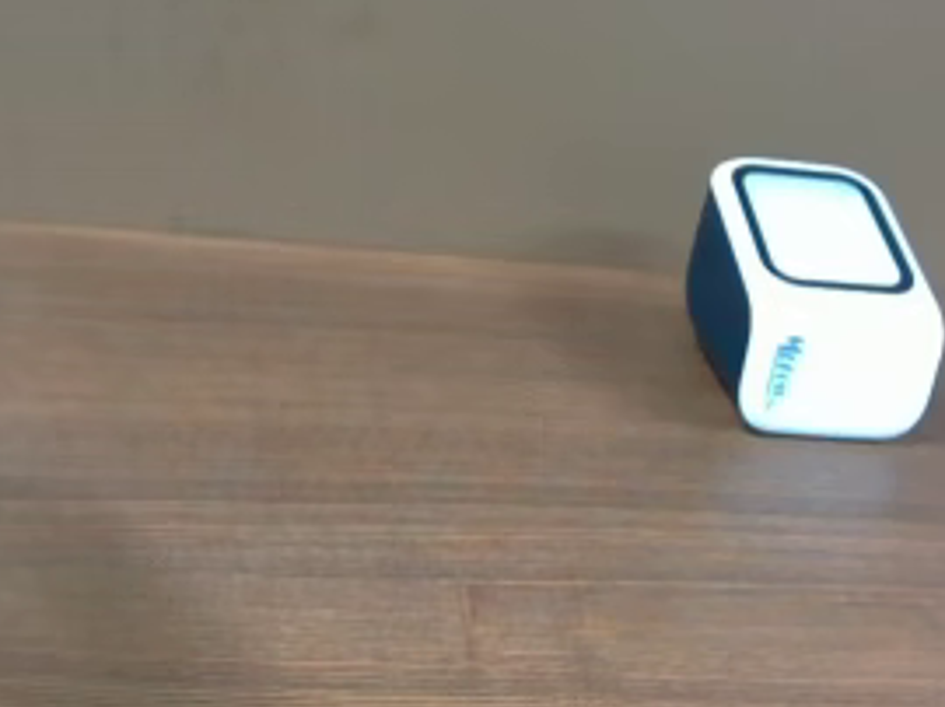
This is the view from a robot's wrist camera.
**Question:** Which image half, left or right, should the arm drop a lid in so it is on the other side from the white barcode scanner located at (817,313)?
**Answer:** left

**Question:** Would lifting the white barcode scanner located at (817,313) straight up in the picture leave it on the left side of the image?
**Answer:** no

